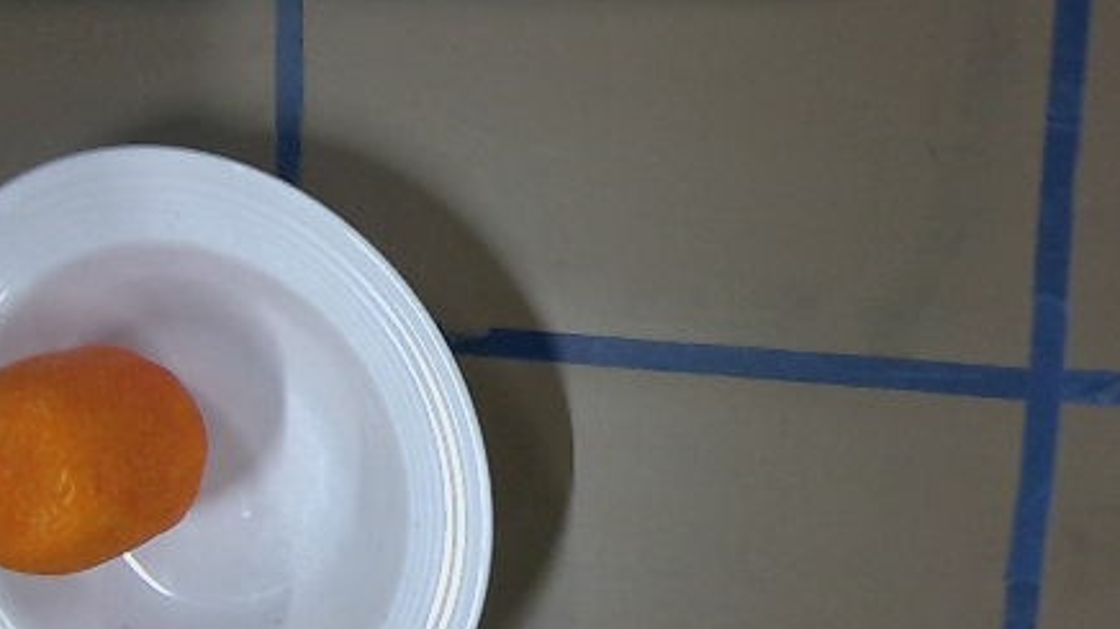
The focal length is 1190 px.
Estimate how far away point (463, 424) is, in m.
0.362
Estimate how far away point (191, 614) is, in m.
0.418
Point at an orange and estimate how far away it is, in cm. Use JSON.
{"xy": [78, 448], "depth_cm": 34.4}
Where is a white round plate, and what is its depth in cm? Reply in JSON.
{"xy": [317, 589], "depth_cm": 40.6}
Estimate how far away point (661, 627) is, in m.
0.391
